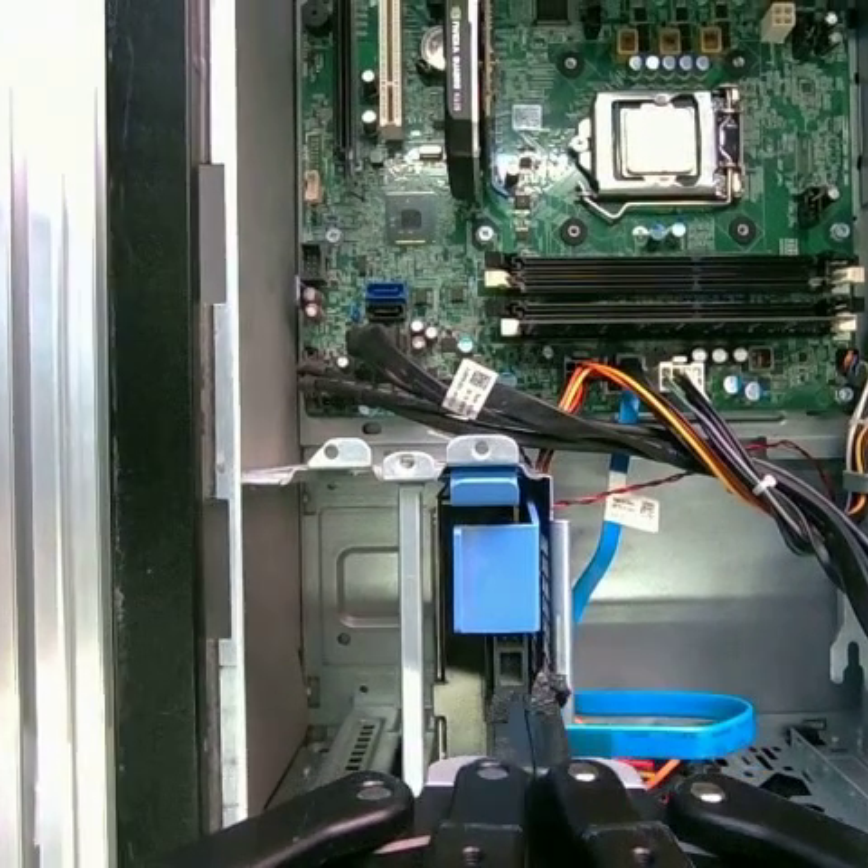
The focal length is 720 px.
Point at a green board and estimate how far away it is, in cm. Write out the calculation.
Location: (796, 100)
Edge pixels: (302, 206), (850, 206)
Size in the image = 850 − 302 = 548 px
Real size ≈ 24.2 cm
Depth = focal length × real size / size in the image = 720 × 24.2 / 548 = 31.8 cm
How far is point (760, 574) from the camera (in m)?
0.33
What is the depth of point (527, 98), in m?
0.32
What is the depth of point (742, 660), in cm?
33.2
